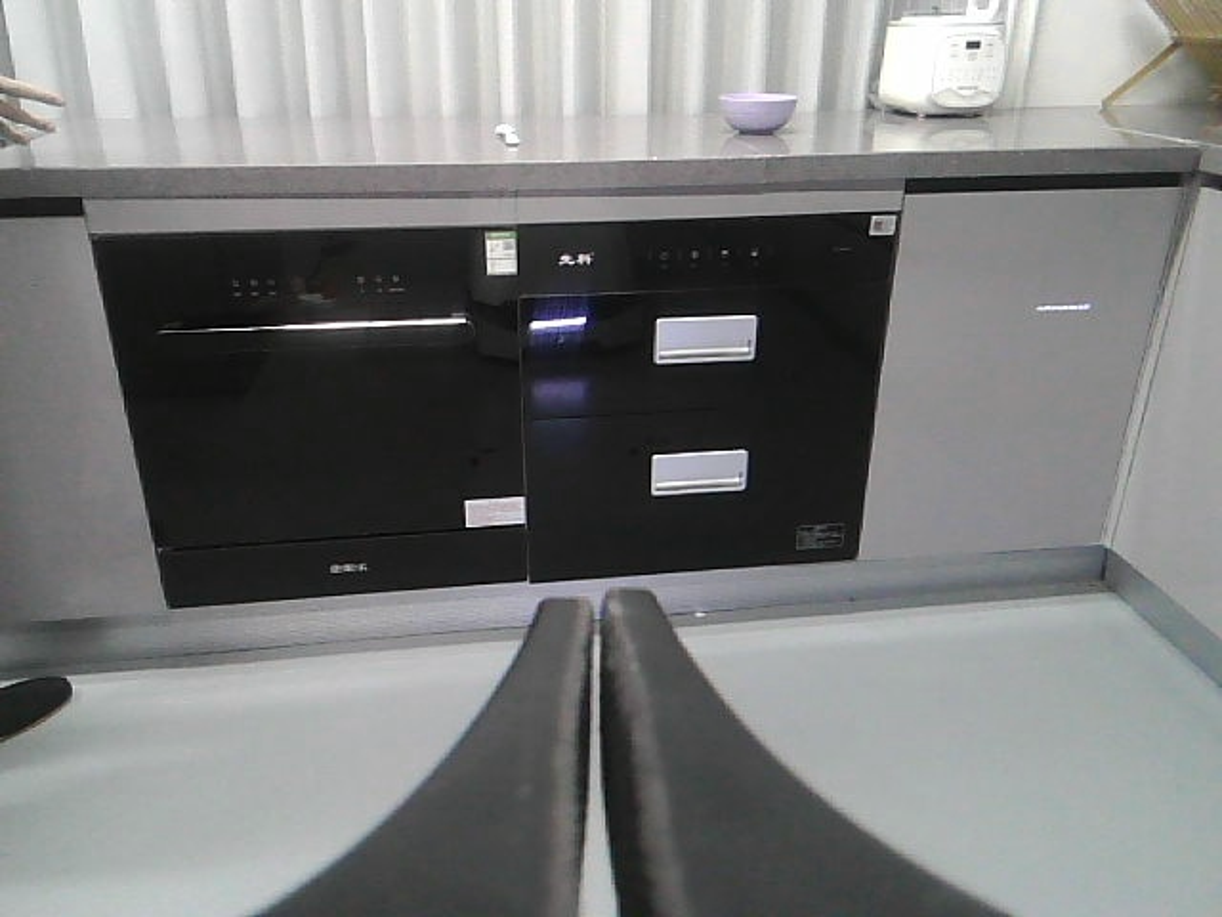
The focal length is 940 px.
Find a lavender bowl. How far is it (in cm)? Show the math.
Position in the image: (758, 113)
Edge pixels: (724, 113), (793, 113)
Apparent size = 793 − 724 = 69 px
Physical size ≈ 11.2 cm
Distance from the camera = focal length × physical size ÷ apparent size = 940 × 11.2 ÷ 69 = 152.6 cm
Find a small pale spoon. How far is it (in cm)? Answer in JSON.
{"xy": [510, 130], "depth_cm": 157.6}
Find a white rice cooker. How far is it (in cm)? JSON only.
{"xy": [940, 63], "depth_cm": 175.1}
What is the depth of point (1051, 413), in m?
1.607
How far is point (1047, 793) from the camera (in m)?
1.301
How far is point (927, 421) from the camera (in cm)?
158.5
